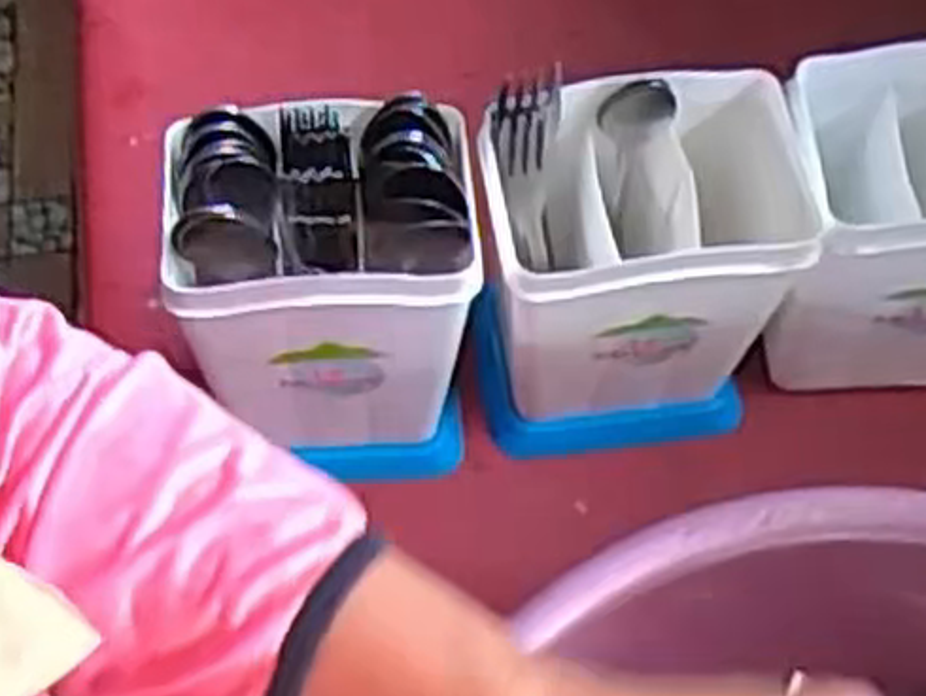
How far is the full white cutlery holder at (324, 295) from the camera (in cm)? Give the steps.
Edge pixels: (339, 98), (341, 480)
Physical span: about 16.7 cm
Apparent span = sqrt((341 - 339)^2 + (480 - 98)^2) = 382 px
Focal length: about 1420 px
Depth = focal length * physical span / apparent span = 1420 * 16.7 / 382 = 62.1 cm
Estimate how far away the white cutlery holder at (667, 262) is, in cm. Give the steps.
Edge pixels: (644, 73), (644, 444)
Physical span: about 16.4 cm
Apparent span = 444 - 73 = 371 px
Depth = focal length * physical span / apparent span = 1420 * 16.4 / 371 = 62.8 cm
